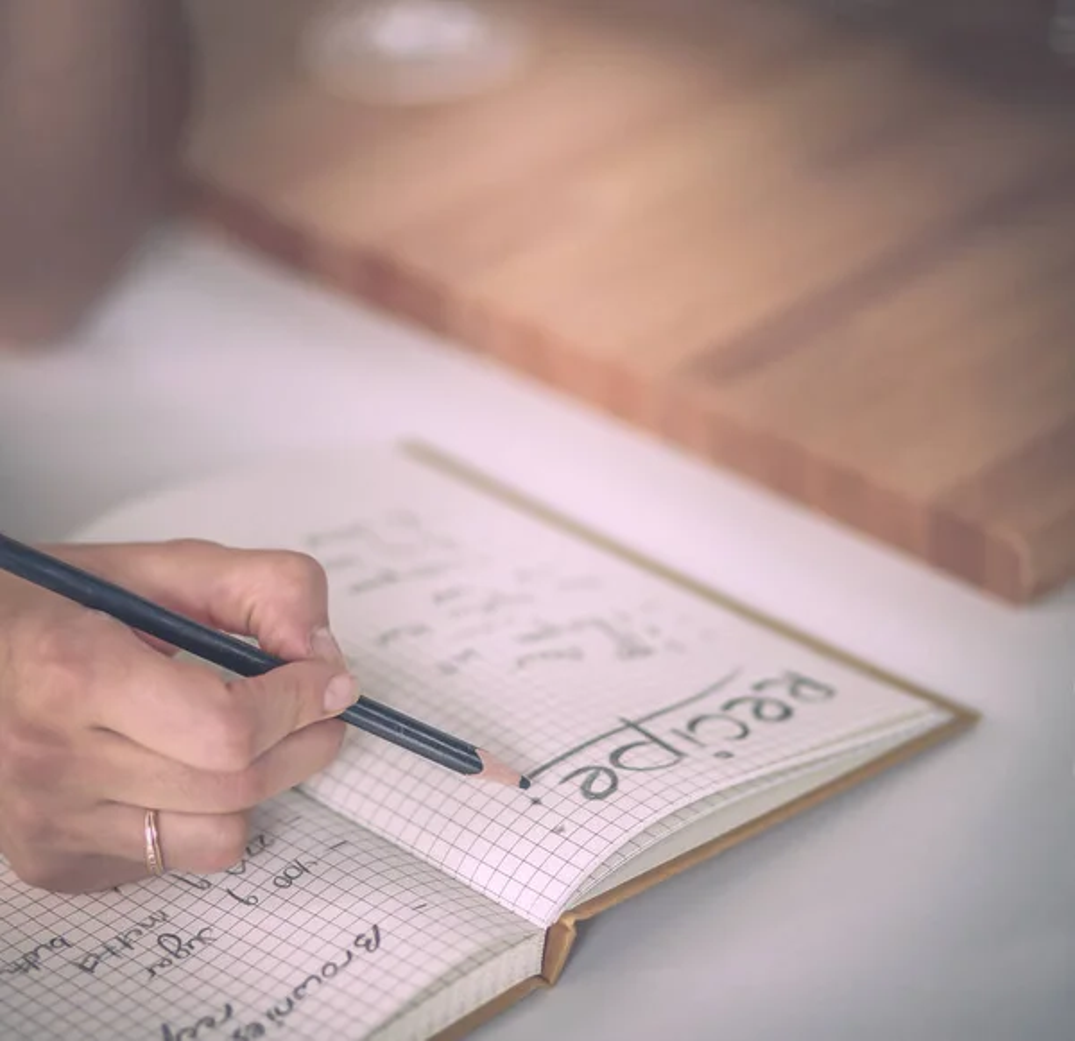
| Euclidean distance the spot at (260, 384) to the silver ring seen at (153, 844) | 366 mm |
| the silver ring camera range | 760 mm |
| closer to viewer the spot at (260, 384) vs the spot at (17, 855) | the spot at (17, 855) |
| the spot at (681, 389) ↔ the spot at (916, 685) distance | 182 mm |
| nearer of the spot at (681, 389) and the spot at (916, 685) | the spot at (916, 685) |
